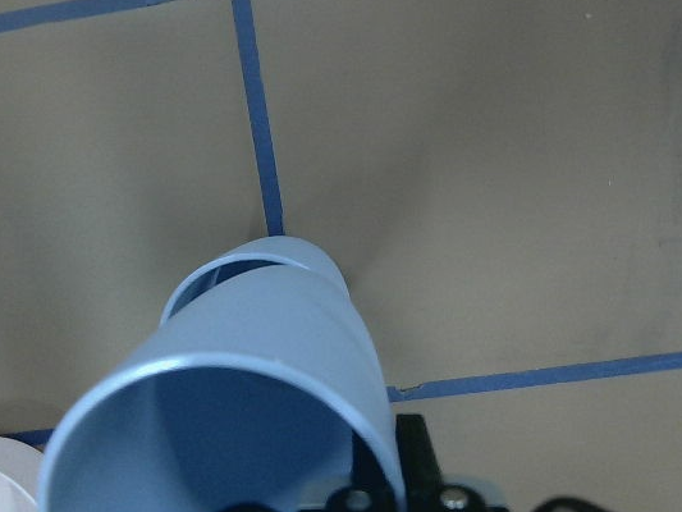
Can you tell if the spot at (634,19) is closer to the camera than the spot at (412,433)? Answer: no
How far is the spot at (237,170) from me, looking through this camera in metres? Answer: 0.325 meters
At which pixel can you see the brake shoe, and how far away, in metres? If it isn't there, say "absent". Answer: absent
